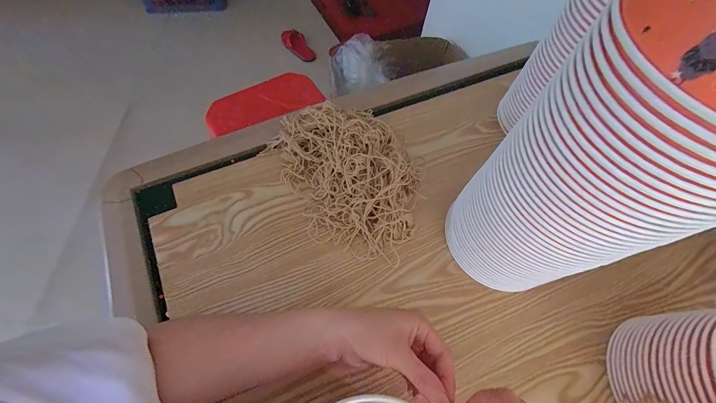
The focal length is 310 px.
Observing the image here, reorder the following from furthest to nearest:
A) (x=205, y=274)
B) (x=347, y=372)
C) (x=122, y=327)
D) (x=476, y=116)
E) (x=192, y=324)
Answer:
(x=476, y=116)
(x=205, y=274)
(x=347, y=372)
(x=192, y=324)
(x=122, y=327)

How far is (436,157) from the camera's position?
1.747ft

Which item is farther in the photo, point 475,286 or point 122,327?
point 475,286

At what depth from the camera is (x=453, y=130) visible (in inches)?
22.18

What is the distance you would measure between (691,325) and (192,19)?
79.0 centimetres

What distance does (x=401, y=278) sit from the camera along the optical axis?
1.439ft

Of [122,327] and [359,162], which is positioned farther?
[359,162]

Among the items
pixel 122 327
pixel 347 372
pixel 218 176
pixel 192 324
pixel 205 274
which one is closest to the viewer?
pixel 122 327

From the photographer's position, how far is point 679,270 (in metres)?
0.473

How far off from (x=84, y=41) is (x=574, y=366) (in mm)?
659

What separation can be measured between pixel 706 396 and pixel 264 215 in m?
0.520

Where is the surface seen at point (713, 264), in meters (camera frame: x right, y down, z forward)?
(0.540, 0.095, 0.479)

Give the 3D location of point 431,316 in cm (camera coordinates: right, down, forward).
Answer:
(9.9, 15.3, 42.1)

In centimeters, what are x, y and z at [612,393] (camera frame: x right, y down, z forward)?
(31.4, 23.7, 38.8)

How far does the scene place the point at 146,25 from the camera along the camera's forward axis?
0.385m

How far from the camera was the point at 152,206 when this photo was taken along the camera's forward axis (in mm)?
466

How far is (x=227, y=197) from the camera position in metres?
0.479

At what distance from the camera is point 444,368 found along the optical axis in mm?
274

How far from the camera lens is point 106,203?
0.485 metres

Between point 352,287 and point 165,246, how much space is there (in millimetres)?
266

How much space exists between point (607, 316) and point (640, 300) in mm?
61

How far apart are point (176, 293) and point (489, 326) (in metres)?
0.416

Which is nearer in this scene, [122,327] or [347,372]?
[122,327]
